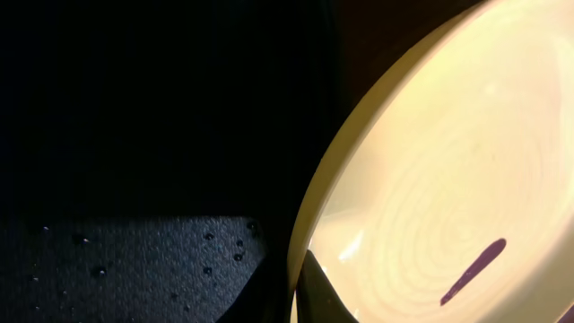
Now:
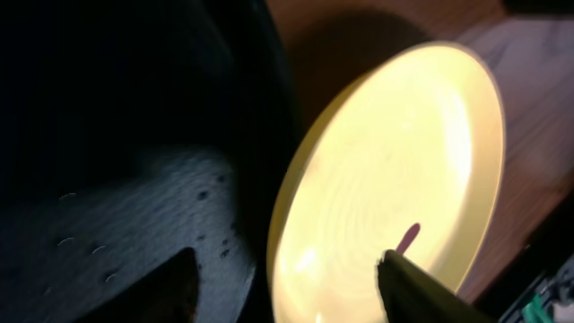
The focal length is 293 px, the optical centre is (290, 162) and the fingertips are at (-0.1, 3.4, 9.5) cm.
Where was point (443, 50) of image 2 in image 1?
out of view
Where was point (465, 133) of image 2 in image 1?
out of view
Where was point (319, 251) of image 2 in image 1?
[362, 264]
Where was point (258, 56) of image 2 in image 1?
out of view
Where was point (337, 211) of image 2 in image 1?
[391, 216]
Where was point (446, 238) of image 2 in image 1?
[536, 263]
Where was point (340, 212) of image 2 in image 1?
[394, 217]
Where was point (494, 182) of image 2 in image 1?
out of view
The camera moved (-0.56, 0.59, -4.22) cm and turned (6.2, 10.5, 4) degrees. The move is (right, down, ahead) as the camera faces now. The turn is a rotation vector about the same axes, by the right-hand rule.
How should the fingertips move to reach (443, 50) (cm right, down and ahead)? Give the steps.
Match in image 1: out of view, so can't triangulate
Depth ≈ 14.3 cm
Right of the camera = (x - centre x) × depth / focal length = (443 - 290) × 14.3 / 293 = 7.5 cm
Down from the camera = (y - centre y) × depth / focal length = (50 - 162) × 14.3 / 293 = -5.5 cm
From the fingertips = (right, down, depth) - fingertips = (7.5, -5.5, 14.3) - (-0.1, 3.4, 9.5) = (7.6, -8.9, 4.8) cm
If I closed now, would that point be between the fingertips? no
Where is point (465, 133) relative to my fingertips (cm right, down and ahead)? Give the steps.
Match in image 1: out of view, so can't triangulate
Depth ≈ 19.1 cm
Right of the camera ≈ 11.6 cm
Down from the camera ≈ -1.9 cm
From the fingertips = (right, down, depth) - fingertips = (11.6, -1.9, 19.1) - (-0.1, 3.4, 9.5) = (11.7, -5.3, 9.6) cm
If I closed now, would that point be between the fingertips? no
